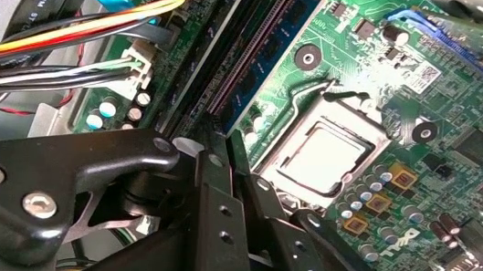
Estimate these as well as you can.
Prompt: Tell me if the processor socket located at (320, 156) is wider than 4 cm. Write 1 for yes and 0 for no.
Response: 1

